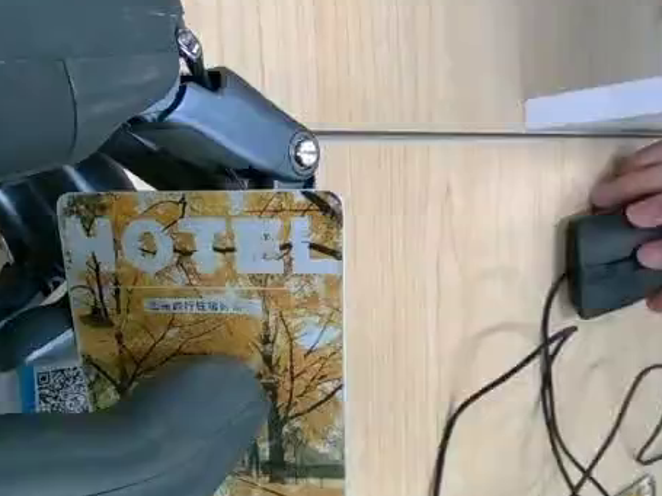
Estimate the true distance between the point at (502, 22) and the point at (645, 26). (in cm) Roughly is fine.
Around 16 cm.

distance from camera to the point at (393, 104) (cm)? Roughly is fine.
Around 26 cm.

What's the range from the camera to the point at (460, 120) (cm)? Roughly is fine.
Around 29 cm.

How far back from the lens is the point at (511, 307) (cm)? Roughly is fine.
Around 33 cm.

